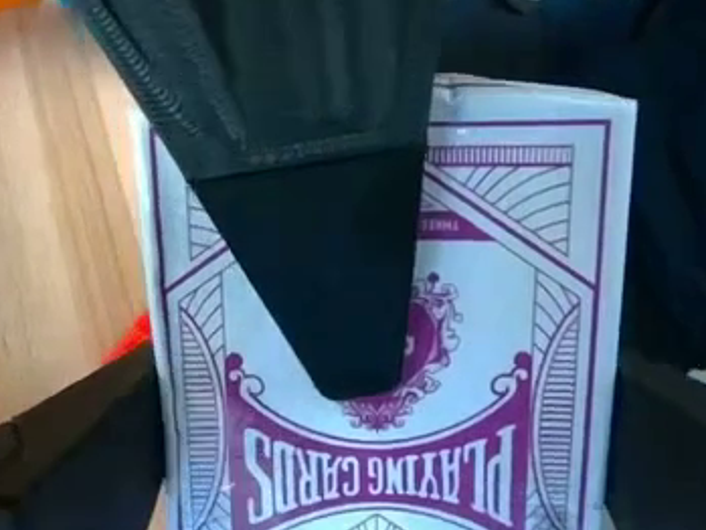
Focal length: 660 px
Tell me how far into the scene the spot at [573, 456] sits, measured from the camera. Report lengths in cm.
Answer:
approximately 9.3 centimetres
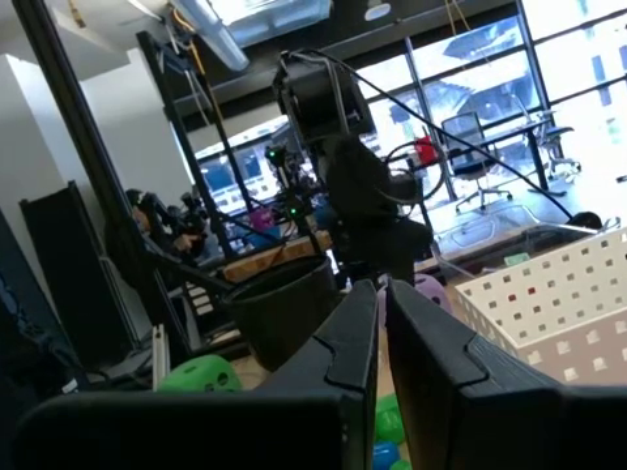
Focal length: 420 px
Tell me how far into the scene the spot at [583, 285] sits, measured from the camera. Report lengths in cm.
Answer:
approximately 39.4 centimetres
